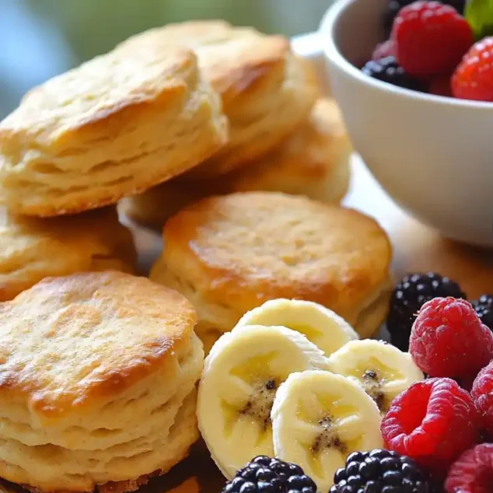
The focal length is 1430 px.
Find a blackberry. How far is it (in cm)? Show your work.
Location: (414, 302)
Endpoints: (388, 331), (441, 274)
Span in pixels = sqrt((441 - 388)^2 + (331 - 274)^2) = 78 px
Actual span ≈ 2.0 cm
Distance = focal length * actual span / span in pixels = 1430 * 2.0 / 78 = 36.7 cm
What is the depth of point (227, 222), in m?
0.384
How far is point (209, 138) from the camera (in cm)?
38.4
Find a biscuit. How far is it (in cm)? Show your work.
Location: (274, 259)
Endpoints: (162, 254), (389, 266)
Span in pixels = sqrt((389 - 162)^2 + (266 - 254)^2) = 227 px
Actual span ≈ 6.0 cm
Distance = focal length * actual span / span in pixels = 1430 * 6.0 / 227 = 37.8 cm
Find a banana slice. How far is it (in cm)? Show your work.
Location: (247, 390)
Endpoints: (214, 460), (279, 326)
Span in pixels = sqrt((279 - 214)^2 + (460 - 326)^2) = 149 px
Actual span ≈ 3.5 cm
Distance = focal length * actual span / span in pixels = 1430 * 3.5 / 149 = 33.6 cm
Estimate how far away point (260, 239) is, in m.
0.379
